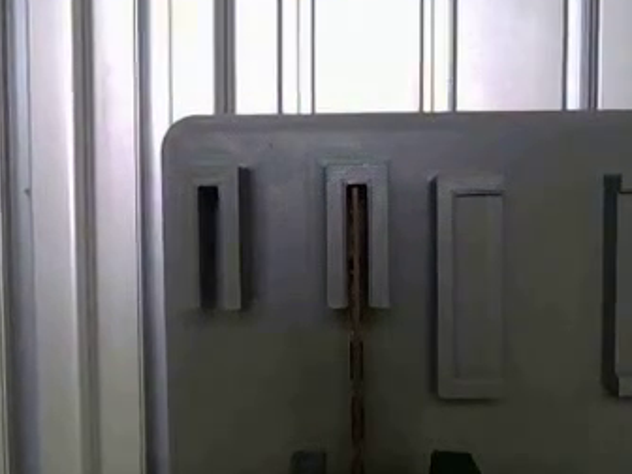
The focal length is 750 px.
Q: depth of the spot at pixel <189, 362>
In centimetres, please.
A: 20 centimetres
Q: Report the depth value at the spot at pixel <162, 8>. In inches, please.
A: 8 inches
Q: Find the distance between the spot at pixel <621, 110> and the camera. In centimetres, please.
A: 20 centimetres
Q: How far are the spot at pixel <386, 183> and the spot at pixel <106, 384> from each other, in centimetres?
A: 10 centimetres
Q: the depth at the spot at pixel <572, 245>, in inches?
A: 8 inches
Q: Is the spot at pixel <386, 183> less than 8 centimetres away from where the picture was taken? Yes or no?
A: no
